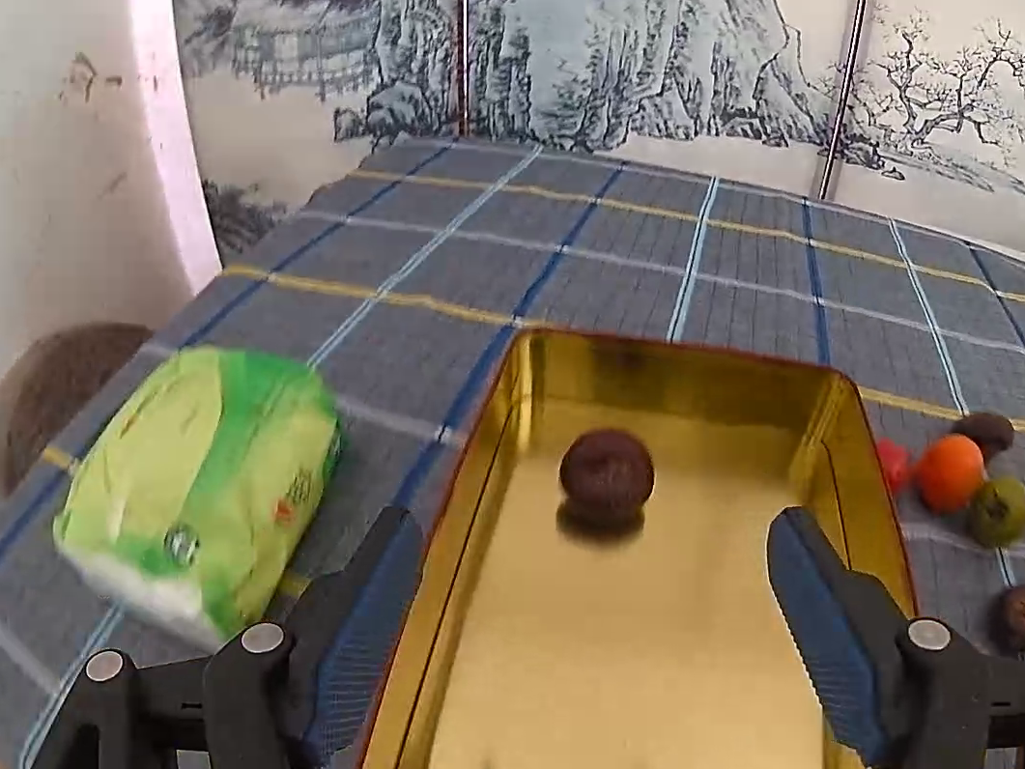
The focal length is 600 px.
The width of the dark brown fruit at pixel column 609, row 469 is 0.04 m.
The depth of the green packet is 0.19 m.
